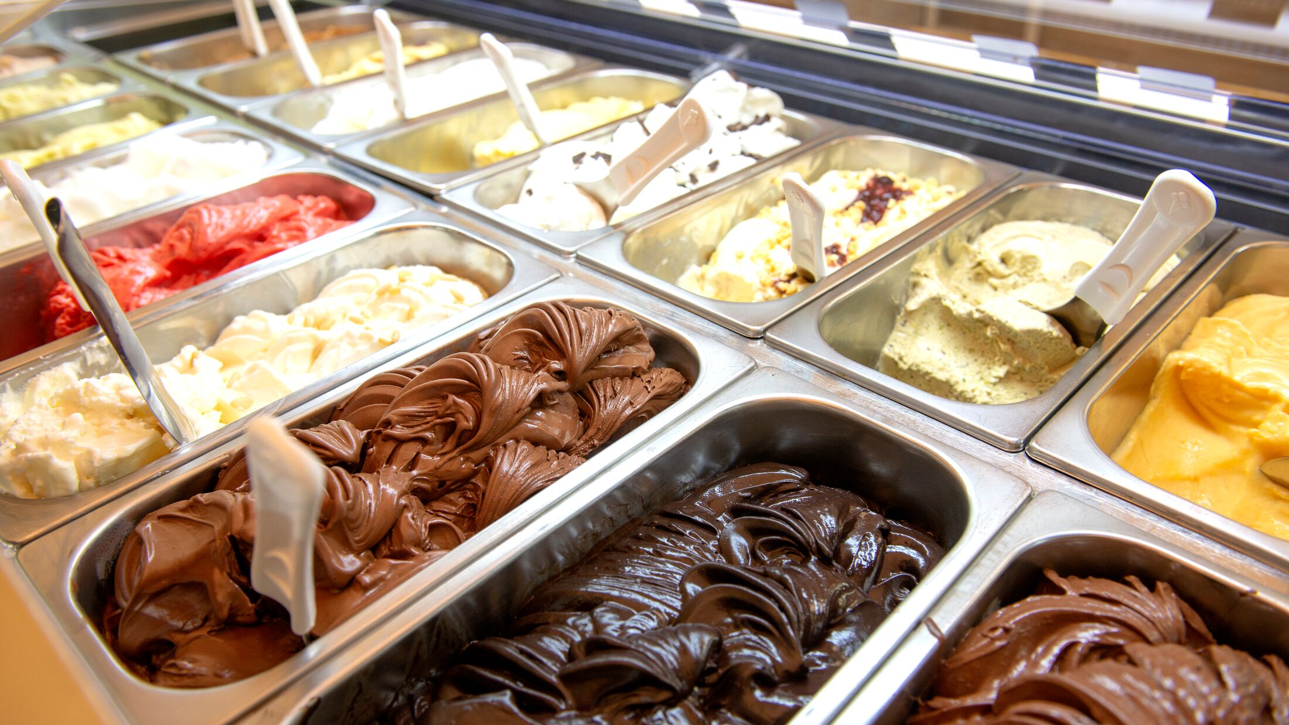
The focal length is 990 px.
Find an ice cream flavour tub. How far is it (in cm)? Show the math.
Pixel: (882, 300)
Endpoints: (793, 354), (1226, 223)
Apparent span = √((1226 - 793)² + (354 - 223)²) = 452 px
Real span ≈ 30.9 cm
Distance from the camera = focal length · real span / apparent span = 990 · 30.9 / 452 = 67.7 cm
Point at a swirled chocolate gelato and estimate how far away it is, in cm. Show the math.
Pixel: (387, 488)
Endpoints: (113, 648), (645, 334)
Apparent span = √((645 - 113)² + (648 - 334)²) = 618 px
Real span ≈ 32.5 cm
Distance from the camera = focal length · real span / apparent span = 990 · 32.5 / 618 = 52.1 cm
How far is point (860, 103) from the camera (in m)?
0.898
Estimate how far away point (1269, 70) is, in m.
0.652
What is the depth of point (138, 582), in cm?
45.2
